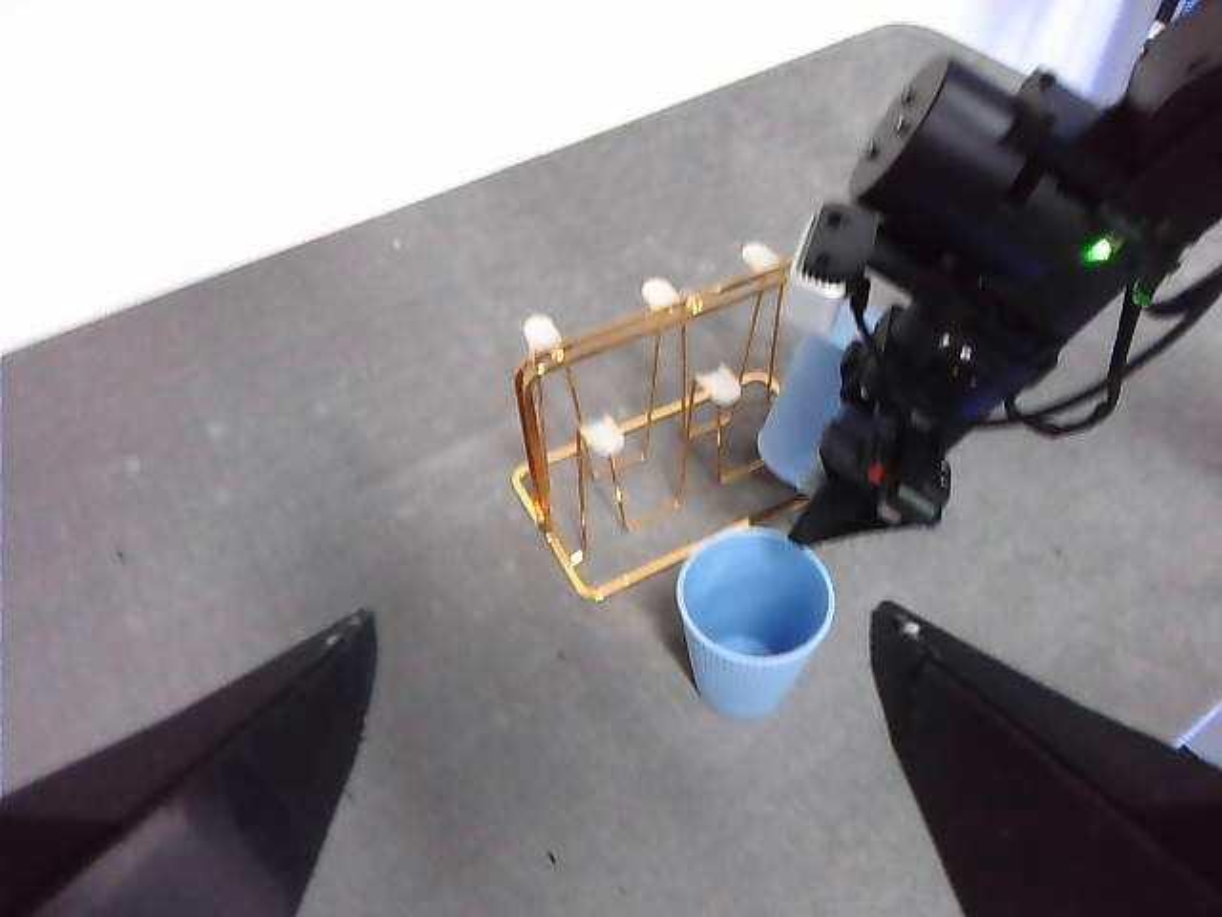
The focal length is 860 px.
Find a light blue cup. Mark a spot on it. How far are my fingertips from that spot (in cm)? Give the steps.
Where the fingertips would meet: at (624, 635), depth ≈ 13.3 cm
Light blue cup: at (757, 602), depth ≈ 52.3 cm
Forward = object depth - fingertip depth = 52.3 - 13.3 = 39.0 cm
Right of the fingertips ≈ 8.0 cm
Down from the fingertips ≈ 5.9 cm
Total distance = sqrt(forward^2 + right^2 + down^2) = sqrt(39.0^2 + 8.0^2 + 5.9^2) = 40.2 cm
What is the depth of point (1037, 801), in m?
0.09
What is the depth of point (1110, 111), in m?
0.32
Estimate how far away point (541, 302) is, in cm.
77.8
